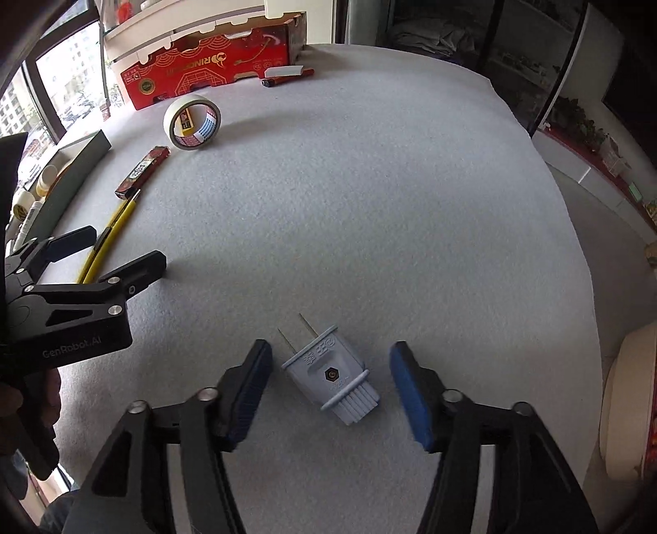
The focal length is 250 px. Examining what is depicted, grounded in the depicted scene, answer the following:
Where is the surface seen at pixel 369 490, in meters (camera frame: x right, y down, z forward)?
(0.019, 0.104, 0.093)

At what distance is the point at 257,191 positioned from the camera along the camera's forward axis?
0.549ft

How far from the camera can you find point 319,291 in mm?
137

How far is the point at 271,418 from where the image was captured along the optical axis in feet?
0.357

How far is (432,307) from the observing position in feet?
0.441

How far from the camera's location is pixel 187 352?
120 mm

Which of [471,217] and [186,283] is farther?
[471,217]

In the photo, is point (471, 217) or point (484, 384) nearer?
point (484, 384)

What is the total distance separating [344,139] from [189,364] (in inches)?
8.13

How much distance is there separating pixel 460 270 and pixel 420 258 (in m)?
0.028

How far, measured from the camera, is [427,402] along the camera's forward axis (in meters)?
0.069

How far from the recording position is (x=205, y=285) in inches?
5.39

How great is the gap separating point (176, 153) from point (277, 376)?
0.747 ft

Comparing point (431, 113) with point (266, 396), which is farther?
point (431, 113)

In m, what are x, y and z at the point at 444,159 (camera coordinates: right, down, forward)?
(0.101, -0.109, 0.191)

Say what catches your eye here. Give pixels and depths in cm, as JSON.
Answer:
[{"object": "pale blue two-pin electrical plug", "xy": [332, 376], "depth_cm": 10.7}]

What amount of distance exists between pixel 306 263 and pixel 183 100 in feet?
0.619

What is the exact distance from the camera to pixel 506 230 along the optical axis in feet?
0.527
